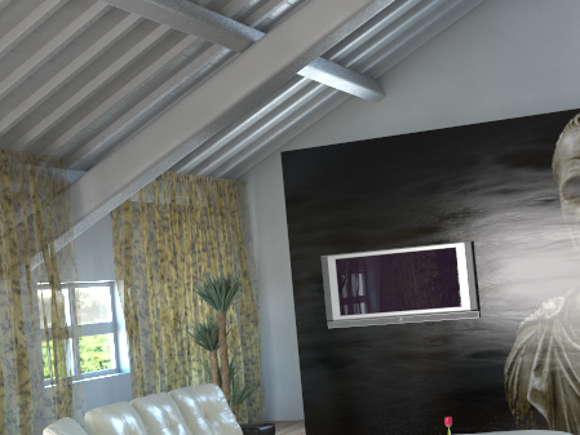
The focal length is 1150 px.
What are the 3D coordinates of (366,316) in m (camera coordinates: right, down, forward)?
(0.65, 0.86, 9.95)

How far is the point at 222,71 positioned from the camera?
8820mm

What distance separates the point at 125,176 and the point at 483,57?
13.5 feet

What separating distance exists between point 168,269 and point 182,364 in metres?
3.89

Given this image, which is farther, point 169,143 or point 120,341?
point 120,341

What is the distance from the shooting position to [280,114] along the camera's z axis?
36.7 feet

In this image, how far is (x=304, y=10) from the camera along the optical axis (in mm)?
8574

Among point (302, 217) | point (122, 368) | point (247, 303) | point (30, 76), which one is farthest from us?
point (247, 303)

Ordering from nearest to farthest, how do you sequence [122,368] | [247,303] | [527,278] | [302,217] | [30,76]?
[30,76] < [527,278] < [302,217] < [122,368] < [247,303]

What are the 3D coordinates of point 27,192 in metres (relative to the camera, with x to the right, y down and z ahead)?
(-3.10, -0.29, 13.38)

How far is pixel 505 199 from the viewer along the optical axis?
9563 millimetres

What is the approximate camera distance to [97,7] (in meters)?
7.49

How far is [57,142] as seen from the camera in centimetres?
911

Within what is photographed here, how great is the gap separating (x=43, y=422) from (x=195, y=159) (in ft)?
12.4

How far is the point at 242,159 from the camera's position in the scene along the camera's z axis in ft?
38.8

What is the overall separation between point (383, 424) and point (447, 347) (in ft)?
2.90

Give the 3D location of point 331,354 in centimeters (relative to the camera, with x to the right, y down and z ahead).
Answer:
(36, 121, 1012)

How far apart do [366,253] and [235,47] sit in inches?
91.7

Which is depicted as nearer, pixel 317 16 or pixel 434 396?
pixel 317 16

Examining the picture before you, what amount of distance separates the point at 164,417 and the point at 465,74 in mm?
6125

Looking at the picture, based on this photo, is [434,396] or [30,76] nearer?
[30,76]

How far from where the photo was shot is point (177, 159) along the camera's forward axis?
9.22 meters

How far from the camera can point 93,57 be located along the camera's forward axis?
26.3 ft
